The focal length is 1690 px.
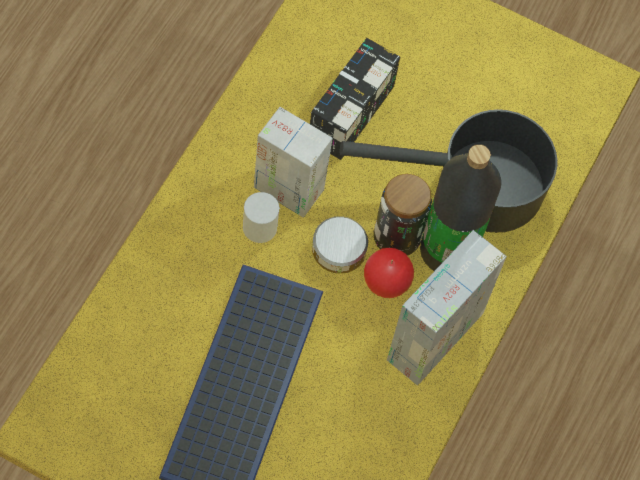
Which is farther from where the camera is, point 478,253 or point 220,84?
point 220,84

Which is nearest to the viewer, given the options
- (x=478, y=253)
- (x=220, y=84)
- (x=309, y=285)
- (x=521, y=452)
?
(x=478, y=253)

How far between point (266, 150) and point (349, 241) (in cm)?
19.4

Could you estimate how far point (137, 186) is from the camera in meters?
3.545

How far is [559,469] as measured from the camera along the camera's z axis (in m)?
3.342

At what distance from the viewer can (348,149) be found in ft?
8.371

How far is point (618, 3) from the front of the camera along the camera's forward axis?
3.833 metres

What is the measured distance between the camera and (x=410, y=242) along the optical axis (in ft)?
8.422

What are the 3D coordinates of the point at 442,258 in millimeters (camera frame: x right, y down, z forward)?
(185, 28, 2560)

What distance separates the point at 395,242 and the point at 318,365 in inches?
8.68

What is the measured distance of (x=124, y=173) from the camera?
3556 mm

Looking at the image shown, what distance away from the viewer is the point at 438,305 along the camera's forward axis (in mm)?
2356

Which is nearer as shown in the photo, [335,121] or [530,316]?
[335,121]

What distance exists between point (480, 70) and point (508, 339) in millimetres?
844

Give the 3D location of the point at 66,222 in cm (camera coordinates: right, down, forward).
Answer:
(-52.4, -3.6, 349.7)

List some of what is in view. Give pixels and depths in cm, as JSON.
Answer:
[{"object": "box", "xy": [445, 307], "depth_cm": 235.6}, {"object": "can", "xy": [339, 244], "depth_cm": 257.9}]

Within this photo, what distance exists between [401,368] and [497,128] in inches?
16.95

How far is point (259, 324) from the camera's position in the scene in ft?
8.306
